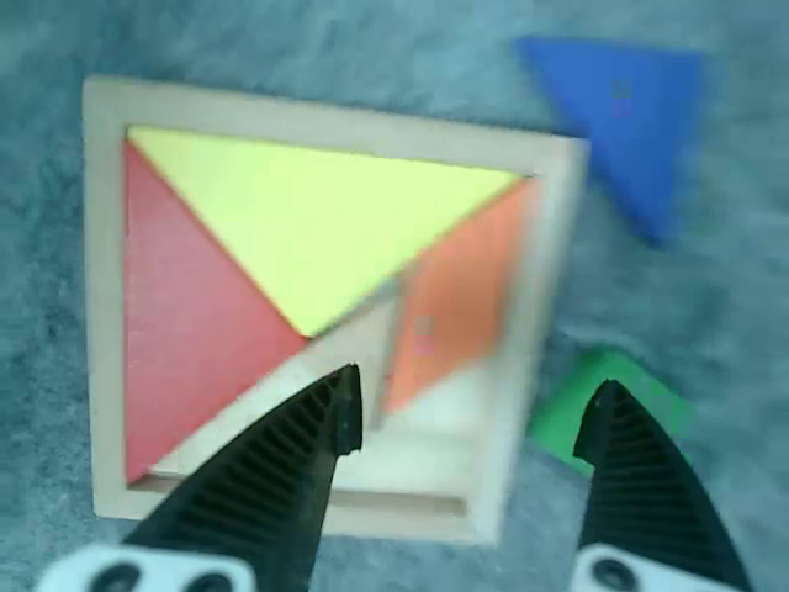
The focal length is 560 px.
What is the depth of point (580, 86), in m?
0.15
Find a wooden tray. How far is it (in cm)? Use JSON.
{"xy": [106, 308], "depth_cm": 16.2}
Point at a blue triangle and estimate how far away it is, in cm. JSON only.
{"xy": [630, 111], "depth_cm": 15.2}
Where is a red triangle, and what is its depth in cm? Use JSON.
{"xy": [186, 320], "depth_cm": 16.2}
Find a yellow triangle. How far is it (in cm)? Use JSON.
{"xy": [327, 221], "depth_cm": 15.8}
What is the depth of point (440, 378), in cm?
16.8
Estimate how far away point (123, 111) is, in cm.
15.1
